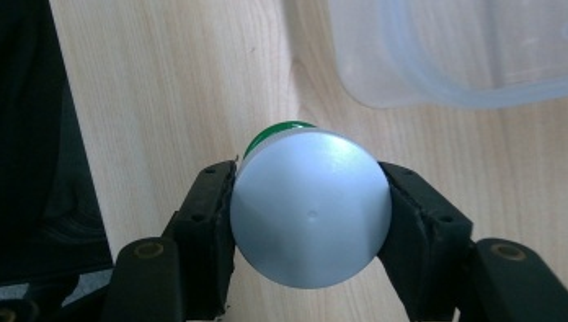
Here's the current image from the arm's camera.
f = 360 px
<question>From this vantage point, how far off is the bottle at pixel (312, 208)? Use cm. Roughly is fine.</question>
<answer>about 9 cm</answer>
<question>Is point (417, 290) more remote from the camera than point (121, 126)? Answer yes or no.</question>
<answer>no</answer>
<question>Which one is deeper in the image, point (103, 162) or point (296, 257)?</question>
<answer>point (103, 162)</answer>
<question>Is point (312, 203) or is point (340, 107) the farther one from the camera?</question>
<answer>point (340, 107)</answer>
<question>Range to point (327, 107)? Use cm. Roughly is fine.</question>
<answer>about 22 cm</answer>
